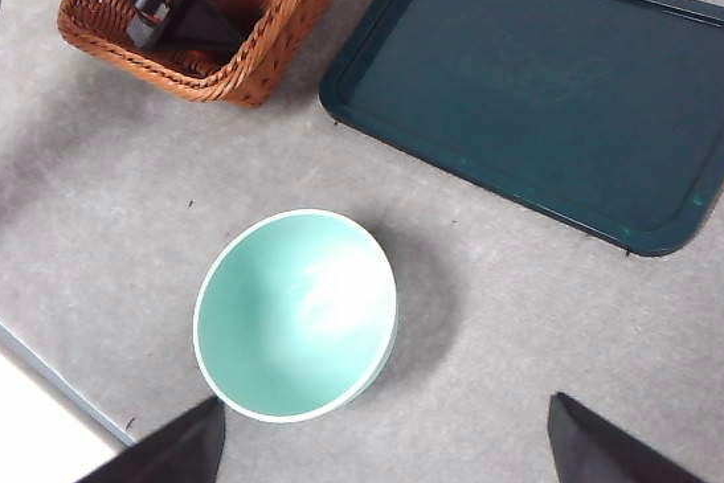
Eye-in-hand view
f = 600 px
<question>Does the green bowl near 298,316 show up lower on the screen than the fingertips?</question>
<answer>No.</answer>
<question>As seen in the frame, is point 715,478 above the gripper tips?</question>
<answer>No.</answer>
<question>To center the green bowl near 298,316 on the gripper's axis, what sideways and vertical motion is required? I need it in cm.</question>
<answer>You'd move 5.8 cm left and 9.6 cm down.</answer>
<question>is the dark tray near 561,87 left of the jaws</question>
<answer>No.</answer>
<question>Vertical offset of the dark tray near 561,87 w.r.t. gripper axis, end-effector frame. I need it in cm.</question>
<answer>The dark tray near 561,87 is 4.3 cm up.</answer>
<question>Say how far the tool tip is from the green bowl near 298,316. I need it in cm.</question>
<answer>Around 27.1 cm to the green bowl near 298,316.</answer>
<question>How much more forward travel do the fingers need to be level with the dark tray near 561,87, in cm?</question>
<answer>29.2 cm ahead.</answer>
